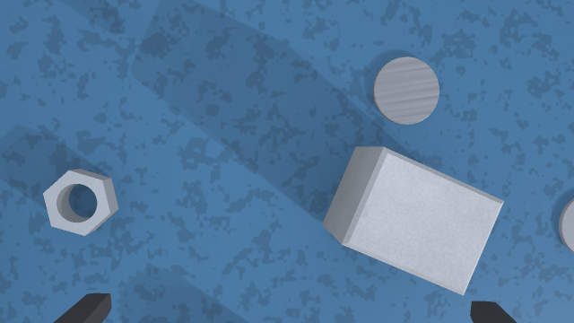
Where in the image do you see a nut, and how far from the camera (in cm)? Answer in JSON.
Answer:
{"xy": [63, 207], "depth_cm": 15.0}

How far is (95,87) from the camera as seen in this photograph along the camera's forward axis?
0.509 ft

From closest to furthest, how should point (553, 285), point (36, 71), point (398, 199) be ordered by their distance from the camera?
point (398, 199) < point (36, 71) < point (553, 285)

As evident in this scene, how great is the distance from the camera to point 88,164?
0.156m

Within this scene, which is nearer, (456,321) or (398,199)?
(398,199)

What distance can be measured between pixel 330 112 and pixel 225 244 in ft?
0.202

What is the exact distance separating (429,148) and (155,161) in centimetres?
10.1

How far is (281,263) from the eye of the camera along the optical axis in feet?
0.537

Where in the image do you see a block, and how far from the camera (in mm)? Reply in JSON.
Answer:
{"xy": [412, 217], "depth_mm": 130}

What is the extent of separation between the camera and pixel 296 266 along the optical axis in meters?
0.164

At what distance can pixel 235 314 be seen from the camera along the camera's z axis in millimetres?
163

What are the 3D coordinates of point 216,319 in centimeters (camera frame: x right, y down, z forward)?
(-2.6, 5.8, 16.2)

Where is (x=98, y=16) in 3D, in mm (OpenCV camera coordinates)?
(-66, -50, 154)

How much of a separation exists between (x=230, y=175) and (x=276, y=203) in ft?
0.065

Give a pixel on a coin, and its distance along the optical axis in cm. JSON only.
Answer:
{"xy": [405, 91], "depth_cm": 16.4}

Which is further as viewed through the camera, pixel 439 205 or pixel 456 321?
pixel 456 321

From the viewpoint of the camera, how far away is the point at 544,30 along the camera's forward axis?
0.558 feet

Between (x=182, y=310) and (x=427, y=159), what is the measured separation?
10.6 centimetres

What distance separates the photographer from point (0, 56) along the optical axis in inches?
5.98

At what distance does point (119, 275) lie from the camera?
0.519ft
